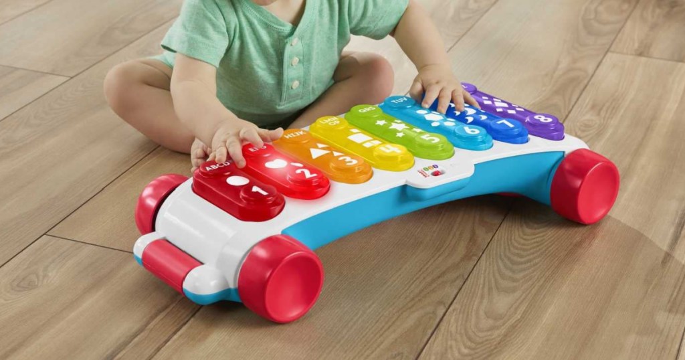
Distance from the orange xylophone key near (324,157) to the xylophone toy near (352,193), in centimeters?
Just about 8.1 cm.
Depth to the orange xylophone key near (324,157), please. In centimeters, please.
That's 146.9 cm.
